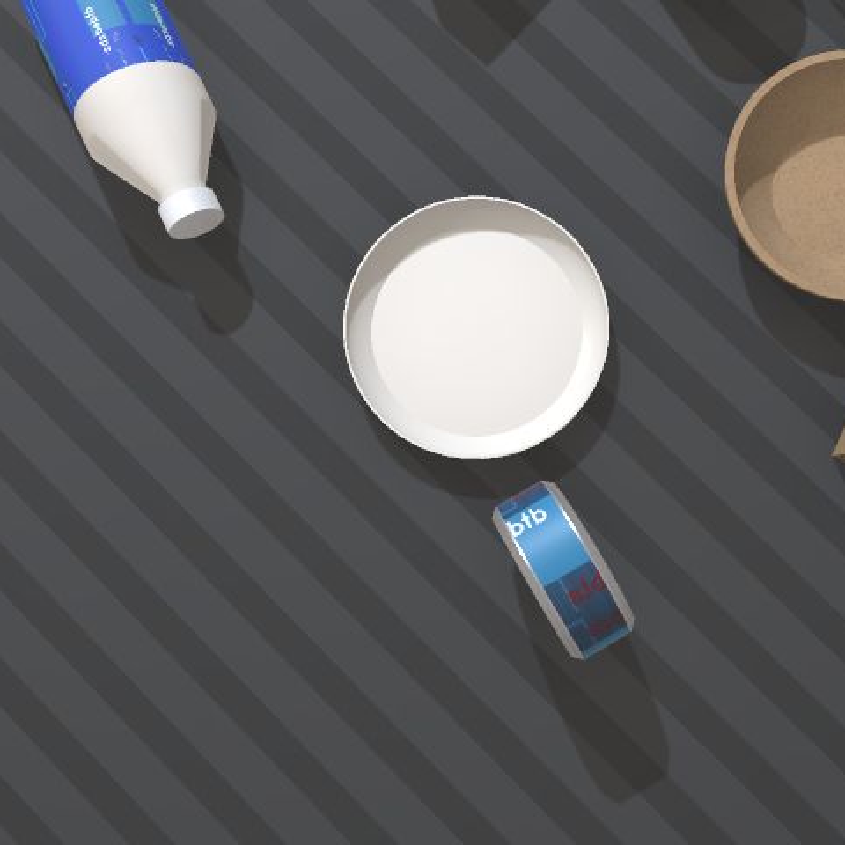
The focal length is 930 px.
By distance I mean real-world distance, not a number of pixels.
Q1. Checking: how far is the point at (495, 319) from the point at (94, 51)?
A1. 24 centimetres

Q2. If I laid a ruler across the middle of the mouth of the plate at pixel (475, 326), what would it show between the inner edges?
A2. 14 centimetres

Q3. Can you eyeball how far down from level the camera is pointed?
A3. 82°

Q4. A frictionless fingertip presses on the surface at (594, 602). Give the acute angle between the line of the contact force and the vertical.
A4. 24°

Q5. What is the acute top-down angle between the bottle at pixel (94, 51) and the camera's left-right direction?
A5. 64°

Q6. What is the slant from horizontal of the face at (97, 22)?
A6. 6°

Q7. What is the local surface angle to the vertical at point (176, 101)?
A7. 40°

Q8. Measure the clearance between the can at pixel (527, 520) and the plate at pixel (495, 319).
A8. 2 centimetres

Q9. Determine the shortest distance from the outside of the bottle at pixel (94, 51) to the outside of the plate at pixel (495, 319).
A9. 7 centimetres

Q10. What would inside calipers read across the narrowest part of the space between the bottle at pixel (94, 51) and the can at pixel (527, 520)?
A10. 21 centimetres

